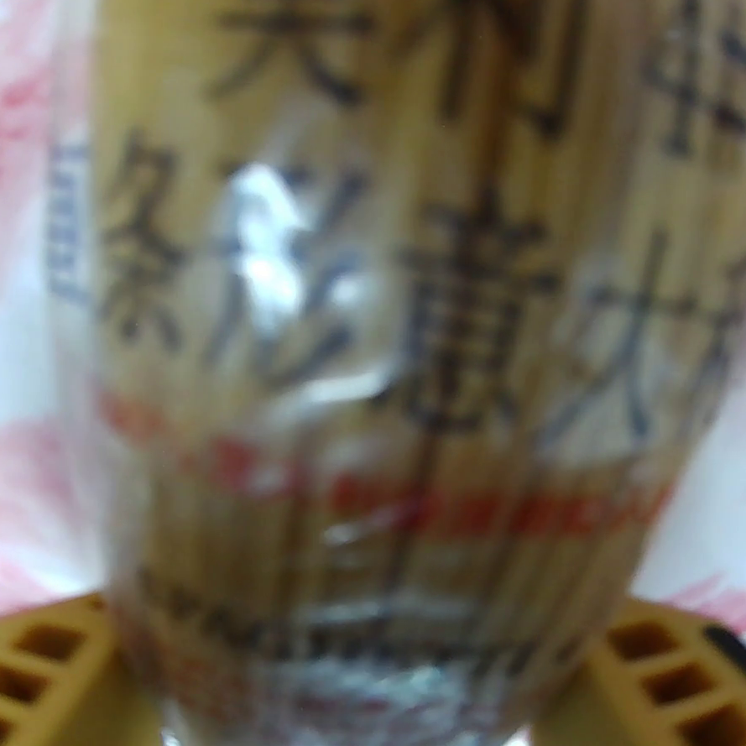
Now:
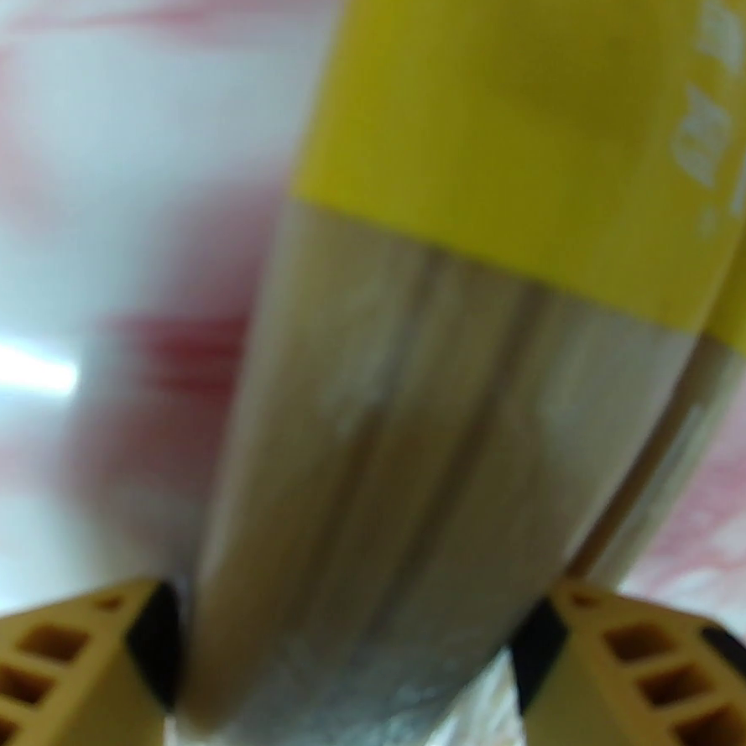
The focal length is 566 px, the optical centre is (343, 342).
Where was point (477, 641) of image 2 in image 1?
moved
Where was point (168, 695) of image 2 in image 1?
on the gripper
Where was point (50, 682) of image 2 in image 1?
on the gripper
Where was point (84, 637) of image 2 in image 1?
on the gripper
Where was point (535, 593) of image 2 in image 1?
on the gripper
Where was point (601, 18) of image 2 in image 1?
out of view
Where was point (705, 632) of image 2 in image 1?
on the gripper
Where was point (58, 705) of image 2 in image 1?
on the gripper
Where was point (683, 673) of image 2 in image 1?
on the gripper
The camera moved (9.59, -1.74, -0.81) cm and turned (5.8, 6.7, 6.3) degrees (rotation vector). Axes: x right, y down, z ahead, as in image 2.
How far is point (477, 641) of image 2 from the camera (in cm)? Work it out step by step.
In image 1: it moved, so can't triangulate
Depth ≈ 7.1 cm
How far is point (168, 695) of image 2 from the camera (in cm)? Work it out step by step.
In image 1: it moves with the camera, so can't triangulate
Depth ≈ 8.1 cm
